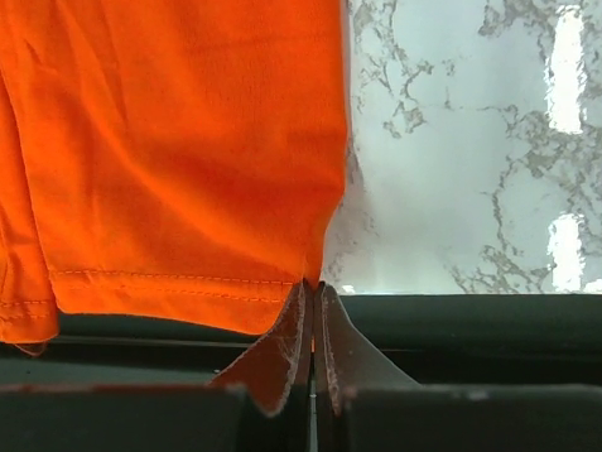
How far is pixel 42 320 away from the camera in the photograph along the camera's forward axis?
0.699ft

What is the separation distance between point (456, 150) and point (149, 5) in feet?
0.34

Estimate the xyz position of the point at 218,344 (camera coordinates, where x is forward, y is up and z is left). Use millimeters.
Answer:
(221, -53, 36)

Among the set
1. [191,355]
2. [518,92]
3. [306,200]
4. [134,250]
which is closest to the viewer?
[518,92]

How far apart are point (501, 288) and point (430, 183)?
4.2 centimetres

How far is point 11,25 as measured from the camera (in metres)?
0.17

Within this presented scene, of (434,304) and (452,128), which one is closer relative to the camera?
(452,128)

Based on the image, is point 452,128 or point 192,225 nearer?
point 452,128

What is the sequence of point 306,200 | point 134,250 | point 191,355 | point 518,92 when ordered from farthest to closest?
1. point 191,355
2. point 134,250
3. point 306,200
4. point 518,92

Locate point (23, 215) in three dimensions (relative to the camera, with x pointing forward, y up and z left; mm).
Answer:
(199, 4, 110)

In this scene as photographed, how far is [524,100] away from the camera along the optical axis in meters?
0.14

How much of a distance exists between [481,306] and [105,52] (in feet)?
0.50

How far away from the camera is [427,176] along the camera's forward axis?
0.15 meters

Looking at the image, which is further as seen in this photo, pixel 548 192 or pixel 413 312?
pixel 413 312

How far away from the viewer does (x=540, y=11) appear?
12.5cm

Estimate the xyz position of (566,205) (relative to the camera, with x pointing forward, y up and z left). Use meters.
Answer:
(0.142, 0.006, -0.078)

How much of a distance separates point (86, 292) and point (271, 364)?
134 millimetres

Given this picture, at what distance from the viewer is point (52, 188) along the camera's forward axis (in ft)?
0.62

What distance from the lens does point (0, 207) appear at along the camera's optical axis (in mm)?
201

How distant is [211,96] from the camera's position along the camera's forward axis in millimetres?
159

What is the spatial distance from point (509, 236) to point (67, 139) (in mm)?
156

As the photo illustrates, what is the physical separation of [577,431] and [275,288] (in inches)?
5.42

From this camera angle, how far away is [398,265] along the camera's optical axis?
16.8 cm
